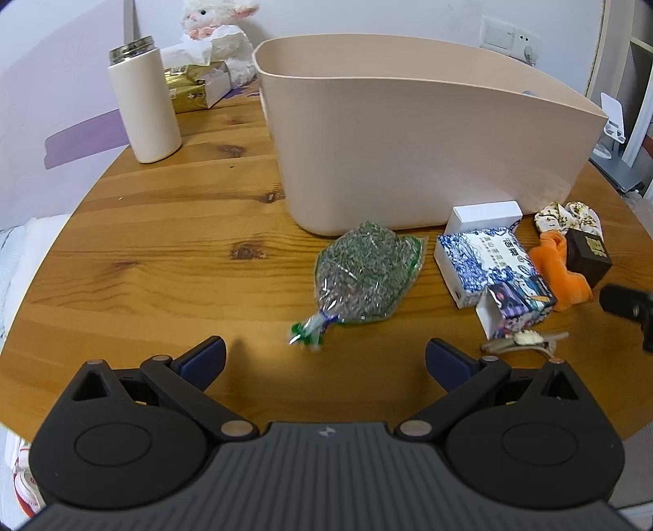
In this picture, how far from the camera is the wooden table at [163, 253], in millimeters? 213 mm
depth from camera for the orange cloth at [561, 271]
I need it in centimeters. 16 cm
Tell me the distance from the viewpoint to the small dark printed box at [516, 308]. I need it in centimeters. 15 cm
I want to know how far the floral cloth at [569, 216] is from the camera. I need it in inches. 8 in
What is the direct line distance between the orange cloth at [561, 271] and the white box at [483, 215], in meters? 0.07 m
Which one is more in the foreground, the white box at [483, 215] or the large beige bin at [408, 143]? The large beige bin
